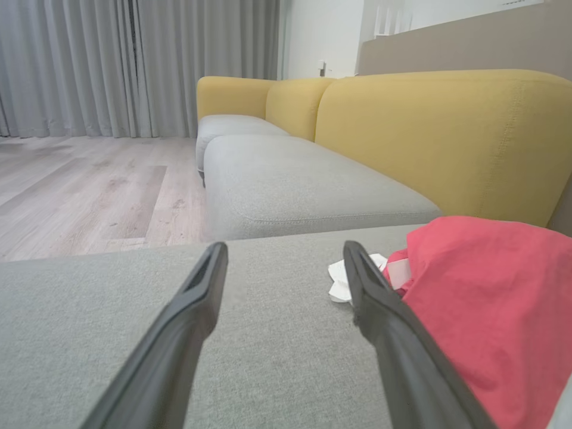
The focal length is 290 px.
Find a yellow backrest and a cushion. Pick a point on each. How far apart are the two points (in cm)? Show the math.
Yellow backrest: at (472, 134), depth ≈ 70.9 cm
Cushion: at (287, 188), depth ≈ 71.1 cm
Difference across the image ≈ 47.8 cm
Depth difference = 71.1 − 70.9 = 0.2 cm
Distance = √(difference across the image² + depth difference²) = √(47.8² + 0.2²) = 47.8 cm
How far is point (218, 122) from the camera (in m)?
2.013
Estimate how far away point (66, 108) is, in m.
2.918
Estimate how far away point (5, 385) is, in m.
0.193
